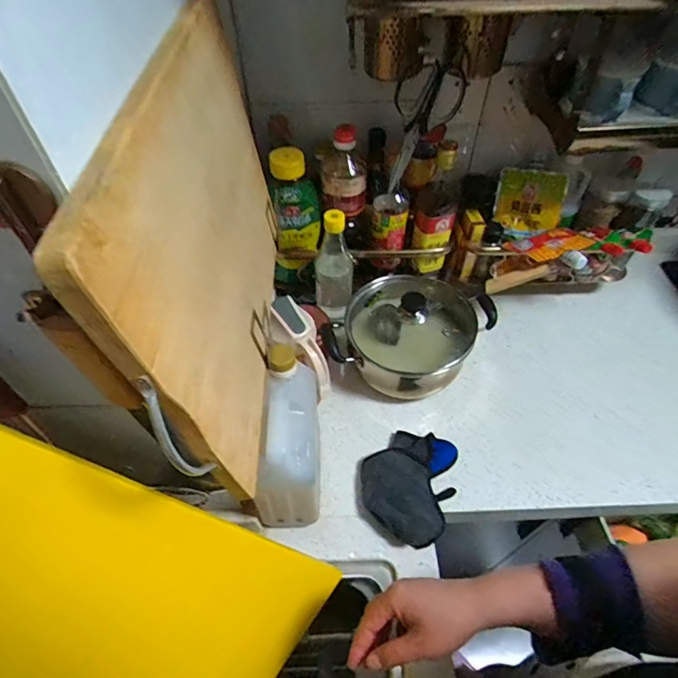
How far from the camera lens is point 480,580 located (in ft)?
1.395

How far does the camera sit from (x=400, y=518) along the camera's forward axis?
61.6 centimetres

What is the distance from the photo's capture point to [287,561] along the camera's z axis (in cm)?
52.0

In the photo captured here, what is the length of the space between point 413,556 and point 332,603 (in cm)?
13.3

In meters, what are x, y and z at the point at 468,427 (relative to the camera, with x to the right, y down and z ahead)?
(0.210, 0.144, 0.718)

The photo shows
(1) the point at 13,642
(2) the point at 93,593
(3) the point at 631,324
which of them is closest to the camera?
(1) the point at 13,642

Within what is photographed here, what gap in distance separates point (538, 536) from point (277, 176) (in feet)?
2.739

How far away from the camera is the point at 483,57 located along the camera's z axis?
24.02 inches

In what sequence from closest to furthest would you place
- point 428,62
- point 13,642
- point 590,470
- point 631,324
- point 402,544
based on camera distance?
point 13,642 → point 428,62 → point 402,544 → point 590,470 → point 631,324

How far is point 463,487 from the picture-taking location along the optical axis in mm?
656

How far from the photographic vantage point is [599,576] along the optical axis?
0.406 m

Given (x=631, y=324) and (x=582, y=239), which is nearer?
(x=582, y=239)

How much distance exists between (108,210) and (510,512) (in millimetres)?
638

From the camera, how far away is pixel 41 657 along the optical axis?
1.238ft

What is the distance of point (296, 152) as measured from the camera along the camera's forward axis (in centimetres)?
66.8

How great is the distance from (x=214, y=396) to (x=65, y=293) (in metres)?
0.159

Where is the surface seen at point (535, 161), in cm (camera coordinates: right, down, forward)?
(35.5, -32.1, 79.9)

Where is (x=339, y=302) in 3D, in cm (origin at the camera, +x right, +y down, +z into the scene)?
(0.1, -6.5, 79.4)

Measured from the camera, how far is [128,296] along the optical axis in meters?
0.231

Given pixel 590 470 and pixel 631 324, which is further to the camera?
pixel 631 324

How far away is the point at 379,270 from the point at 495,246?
21.0 cm

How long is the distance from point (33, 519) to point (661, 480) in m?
0.797

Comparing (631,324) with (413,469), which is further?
(631,324)
